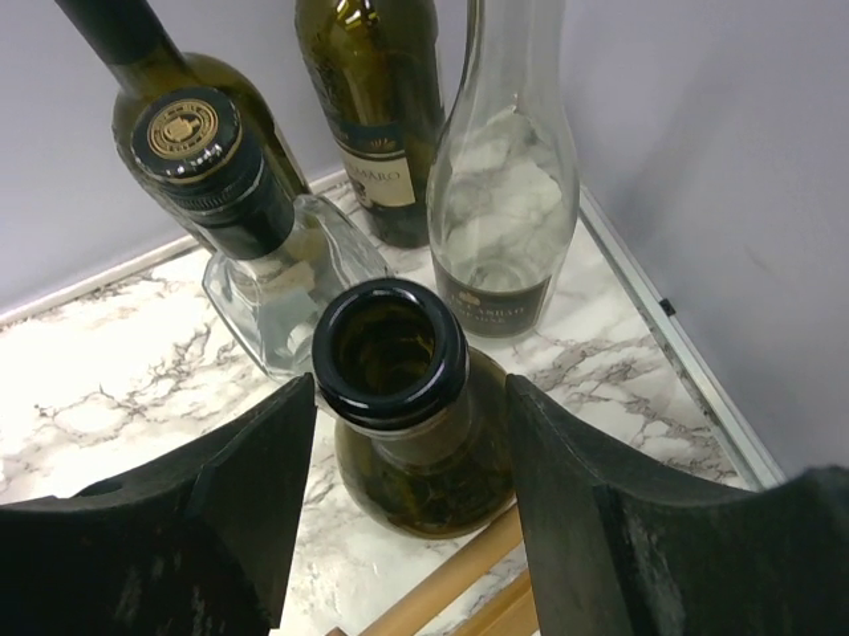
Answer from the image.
Suppose you stand behind the camera facing the same way. Which shoulder, right or left, is the dark green wine bottle @ (122,29) closer to?
Left.
If the dark green wine bottle @ (122,29) is the target, is a leftward correction in the camera view the wrong move?
No.
If you pan a magnifier upward starting at the photo's bottom edge, which of the black cap @ (193,146) or the dark green wine bottle @ (122,29) does it pass over first?
The black cap.
Should the camera swing right or left to bring the black cap @ (193,146) toward the centre of the view?
Left.
